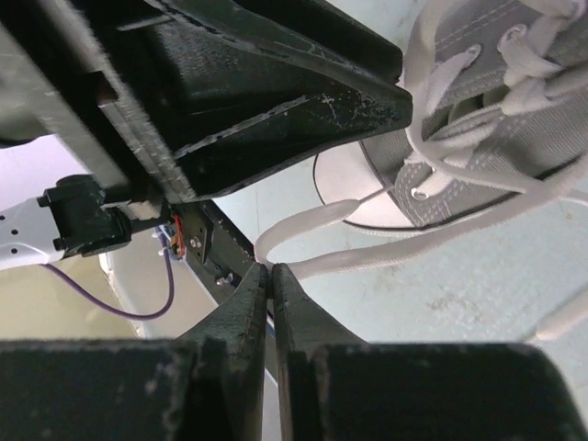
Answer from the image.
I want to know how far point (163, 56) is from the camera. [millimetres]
Close to 109 mm.
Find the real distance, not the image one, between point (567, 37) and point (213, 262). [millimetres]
408 mm
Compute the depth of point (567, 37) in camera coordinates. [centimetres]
Depth: 11.0 cm.
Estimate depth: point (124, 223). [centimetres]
Looks like 45.0 cm.
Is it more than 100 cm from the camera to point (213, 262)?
no
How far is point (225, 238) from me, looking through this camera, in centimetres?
43.1 cm or so.
